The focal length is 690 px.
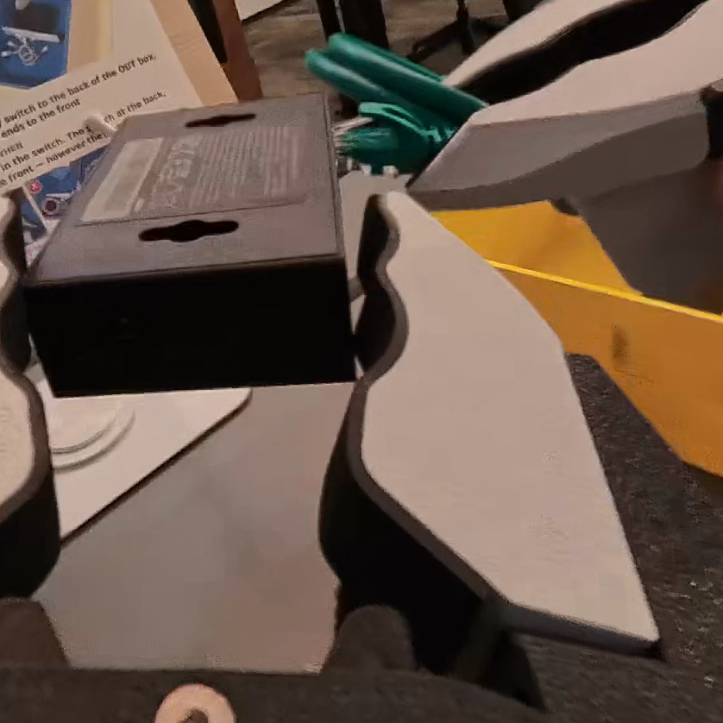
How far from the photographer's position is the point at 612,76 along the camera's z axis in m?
0.146

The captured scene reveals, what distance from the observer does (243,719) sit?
0.179 ft

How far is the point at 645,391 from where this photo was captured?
0.382 m

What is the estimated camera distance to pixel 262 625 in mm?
361

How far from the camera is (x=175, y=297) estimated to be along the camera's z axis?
10.4 cm

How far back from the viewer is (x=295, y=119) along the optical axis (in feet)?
0.479

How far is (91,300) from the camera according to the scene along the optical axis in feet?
0.336

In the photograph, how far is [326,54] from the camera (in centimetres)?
17.1
